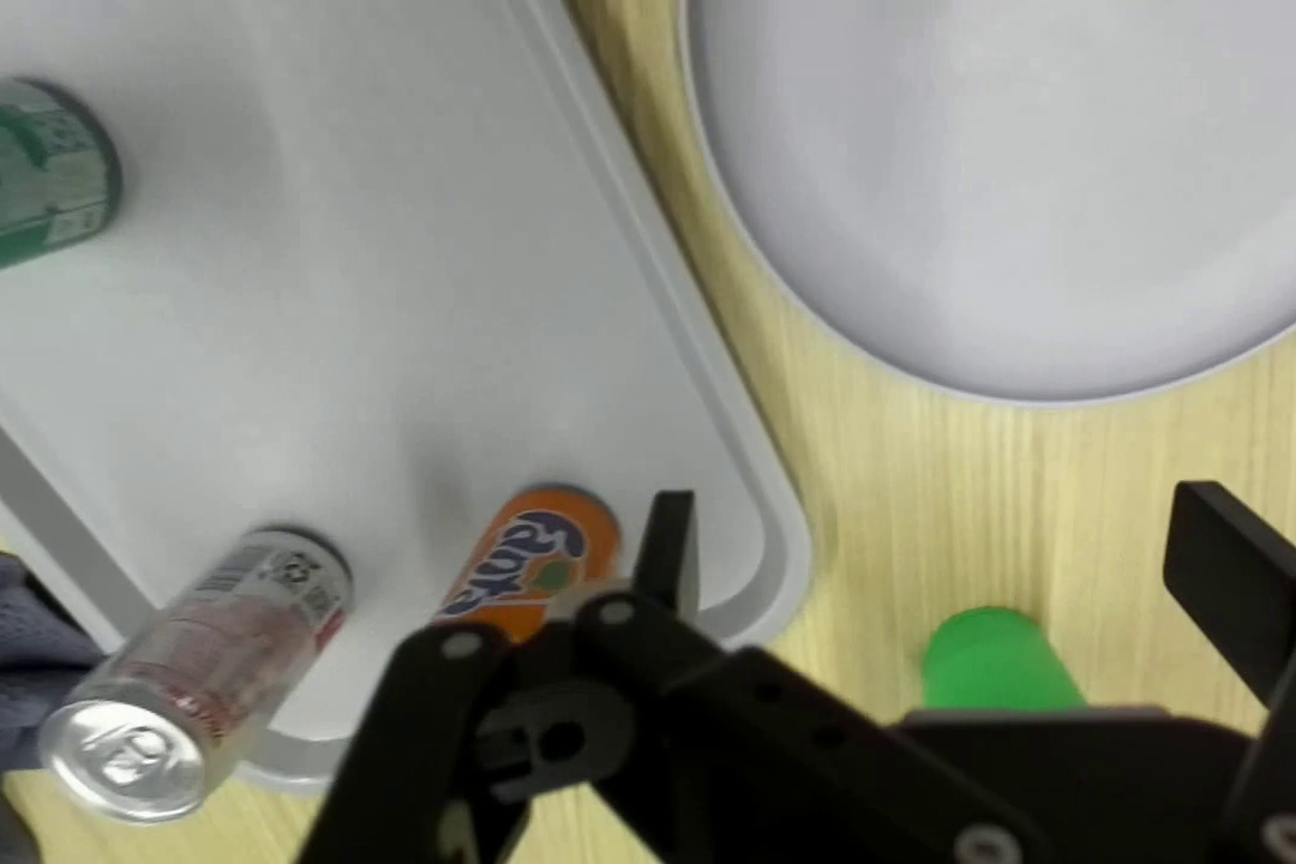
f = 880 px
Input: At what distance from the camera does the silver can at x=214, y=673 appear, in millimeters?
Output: 297 mm.
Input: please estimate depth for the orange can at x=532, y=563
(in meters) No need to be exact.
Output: 0.31 m.
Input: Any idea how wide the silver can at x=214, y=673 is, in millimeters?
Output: 55 mm.
